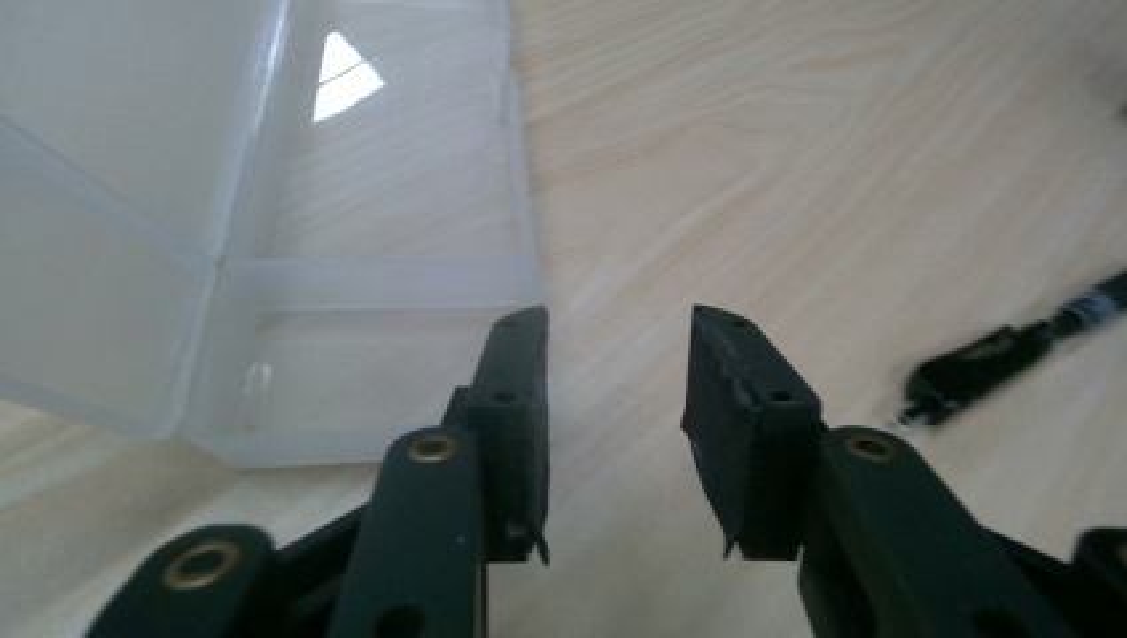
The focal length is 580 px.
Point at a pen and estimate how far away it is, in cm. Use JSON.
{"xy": [1011, 360], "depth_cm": 16.1}
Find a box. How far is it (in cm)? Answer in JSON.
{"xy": [269, 253], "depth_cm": 15.8}
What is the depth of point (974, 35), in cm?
27.1
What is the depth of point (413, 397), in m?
0.14
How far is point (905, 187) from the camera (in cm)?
20.7
